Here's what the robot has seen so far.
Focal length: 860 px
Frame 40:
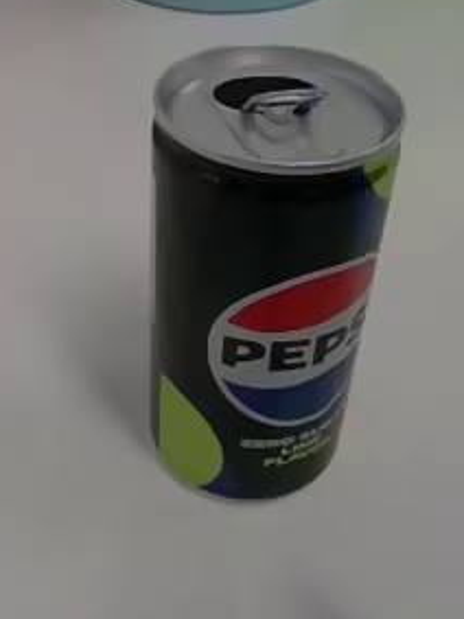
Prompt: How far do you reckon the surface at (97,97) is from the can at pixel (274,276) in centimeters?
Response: 24.4 cm

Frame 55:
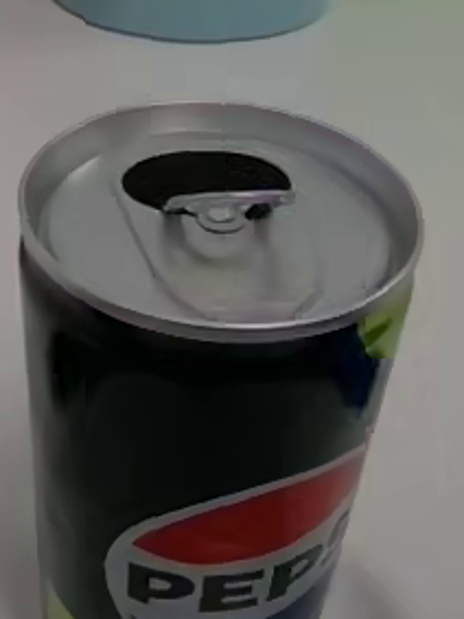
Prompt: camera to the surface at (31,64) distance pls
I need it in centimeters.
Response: 37.2 cm

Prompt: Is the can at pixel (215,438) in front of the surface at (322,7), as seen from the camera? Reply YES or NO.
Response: YES

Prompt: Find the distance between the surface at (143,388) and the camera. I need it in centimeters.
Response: 9.8 cm

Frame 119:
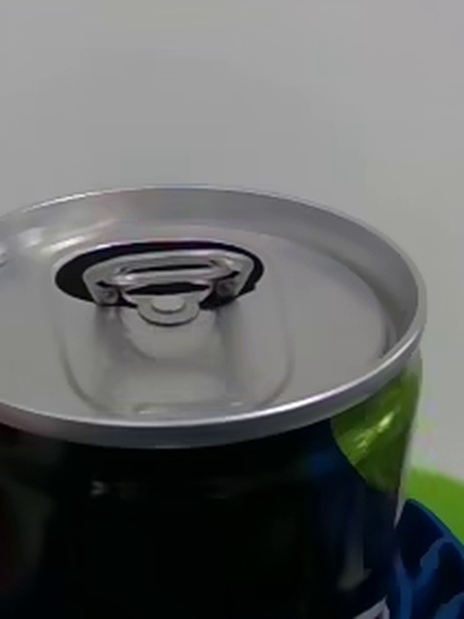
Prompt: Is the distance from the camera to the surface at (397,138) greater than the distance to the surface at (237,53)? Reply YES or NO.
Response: YES

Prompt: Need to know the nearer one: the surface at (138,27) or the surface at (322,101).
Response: the surface at (138,27)

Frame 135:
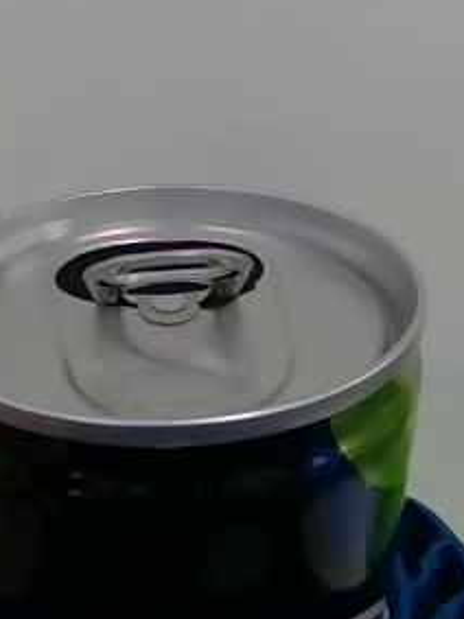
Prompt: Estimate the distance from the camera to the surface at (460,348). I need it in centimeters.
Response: 27.2 cm

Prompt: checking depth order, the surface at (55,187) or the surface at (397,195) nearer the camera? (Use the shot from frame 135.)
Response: the surface at (55,187)

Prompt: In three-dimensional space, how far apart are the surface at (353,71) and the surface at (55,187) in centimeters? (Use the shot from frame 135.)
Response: 7.8 cm

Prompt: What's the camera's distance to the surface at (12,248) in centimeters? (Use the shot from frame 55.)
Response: 27.1 cm

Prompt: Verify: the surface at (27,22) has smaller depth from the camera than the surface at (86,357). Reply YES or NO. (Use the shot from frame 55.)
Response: NO

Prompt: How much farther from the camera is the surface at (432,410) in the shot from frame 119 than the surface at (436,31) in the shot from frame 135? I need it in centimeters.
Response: 32.2 cm

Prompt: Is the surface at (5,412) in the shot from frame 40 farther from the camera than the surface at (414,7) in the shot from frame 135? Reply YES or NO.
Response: YES

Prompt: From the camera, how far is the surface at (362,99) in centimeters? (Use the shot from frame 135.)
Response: 21.2 cm

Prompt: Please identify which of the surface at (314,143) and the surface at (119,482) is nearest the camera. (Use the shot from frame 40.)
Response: the surface at (314,143)

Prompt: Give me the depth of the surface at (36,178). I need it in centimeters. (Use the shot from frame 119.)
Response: 31.6 cm

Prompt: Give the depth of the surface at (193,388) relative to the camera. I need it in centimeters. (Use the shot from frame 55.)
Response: 9.7 cm

